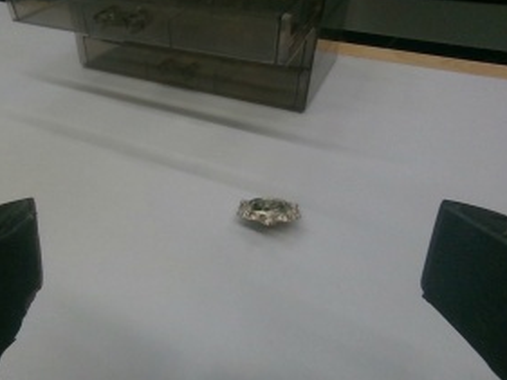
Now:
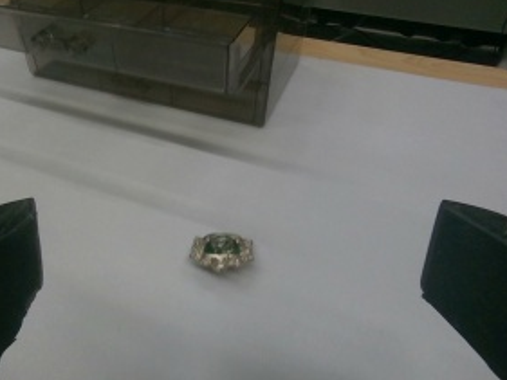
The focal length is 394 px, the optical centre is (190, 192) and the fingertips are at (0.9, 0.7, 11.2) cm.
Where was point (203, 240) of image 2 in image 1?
[249, 202]
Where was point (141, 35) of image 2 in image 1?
[197, 9]
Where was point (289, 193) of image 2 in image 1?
[331, 168]
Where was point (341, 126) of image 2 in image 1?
[381, 114]
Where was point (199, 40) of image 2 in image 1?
[252, 13]
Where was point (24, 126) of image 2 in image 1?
[75, 108]
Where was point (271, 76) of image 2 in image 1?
[313, 63]
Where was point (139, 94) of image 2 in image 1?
[184, 82]
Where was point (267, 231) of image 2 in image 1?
[311, 198]
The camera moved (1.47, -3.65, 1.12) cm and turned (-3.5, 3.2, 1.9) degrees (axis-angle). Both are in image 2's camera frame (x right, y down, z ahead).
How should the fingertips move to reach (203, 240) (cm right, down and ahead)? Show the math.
Same point in image 1: (249, 202)
Lens distortion: small
Without the rotation = (249, 202) rotated by (3.5, -3.2, -1.9) degrees = (227, 176)
Shift in y = 176 - 240 = -64 px
Pixels from centre = 176 - 192 = -16 px
Depth = (focal length * move down - pixels from centre * move ahead) / shift = (394 * (-3.65) - (-16) * 1.12) / (-64) = (-1438.1 - (-17.92)) / (-64) = -1420.18 / (-64) = 22.2 cm
Right of the camera = (x - centre x) * depth / focal length = (203 - 190) * 22.2 / 394 = 0.7 cm
Down from the camera = (y - centre y) * depth / focal length = (240 - 192) * 22.2 / 394 = 2.7 cm
Offset = (right, down, depth) - fingertips = (0.7, 2.7, 22.2) - (0.9, 0.7, 11.2) = (-0.2, 2.0, 11.0) cm
If I closed now, would that point be between the fingertips? no
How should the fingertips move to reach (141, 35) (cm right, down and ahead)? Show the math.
Same point in image 1: (197, 9)
Lens distortion: small
Without the rotation = (197, 9) rotated by (3.5, -3.2, -1.9) degrees = (168, -21)
Shift in y = -21 - 35 = -56 px
Pixels from centre = -21 - 192 = -213 px
Depth = (focal length * move down - pixels from centre * move ahead) / shift = (394 * (-3.65) - (-213) * 1.12) / (-56) = (-1438.1 - (-238.56)) / (-56) = -1199.54 / (-56) = 21.4 cm
Right of the camera = (x - centre x) * depth / focal length = (141 - 190) * 21.4 / 394 = -2.7 cm
Down from the camera = (y - centre y) * depth / focal length = (35 - 192) * 21.4 / 394 = -8.5 cm
Offset = (right, down, depth) - fingertips = (-2.7, -8.5, 21.4) - (0.9, 0.7, 11.2) = (-3.6, -9.2, 10.2) cm
If I closed now, would that point be between the fingertips? no
